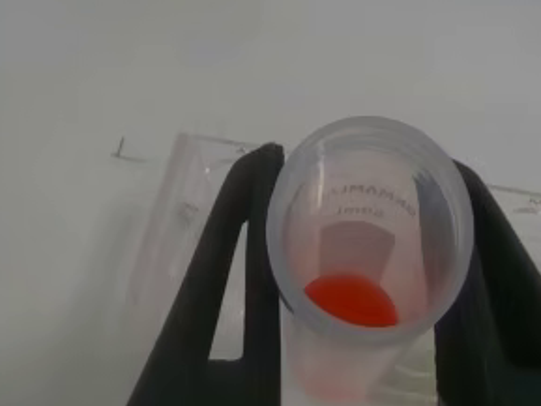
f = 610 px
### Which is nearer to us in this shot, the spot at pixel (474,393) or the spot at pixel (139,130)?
The spot at pixel (474,393)

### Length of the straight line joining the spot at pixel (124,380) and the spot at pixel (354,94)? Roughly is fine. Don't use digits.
Nineteen centimetres

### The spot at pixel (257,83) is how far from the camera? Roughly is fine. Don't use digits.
Thirty-four centimetres

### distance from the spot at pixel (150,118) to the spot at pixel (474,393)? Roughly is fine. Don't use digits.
Twenty-eight centimetres

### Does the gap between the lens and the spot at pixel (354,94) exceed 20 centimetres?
Yes

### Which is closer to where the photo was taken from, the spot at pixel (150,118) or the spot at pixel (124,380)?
The spot at pixel (124,380)

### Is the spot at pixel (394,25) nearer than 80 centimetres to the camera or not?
Yes

